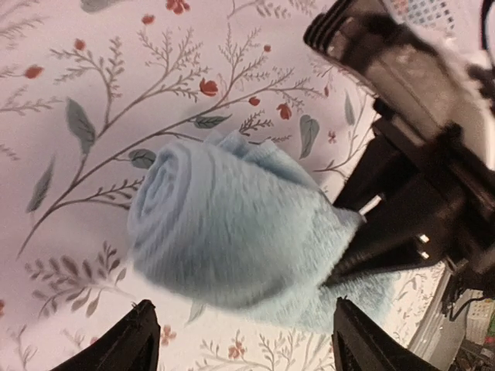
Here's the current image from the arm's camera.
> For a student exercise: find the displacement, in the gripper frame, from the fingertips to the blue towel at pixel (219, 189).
Left: 9 millimetres, then up: 45 millimetres, then forward: 19 millimetres
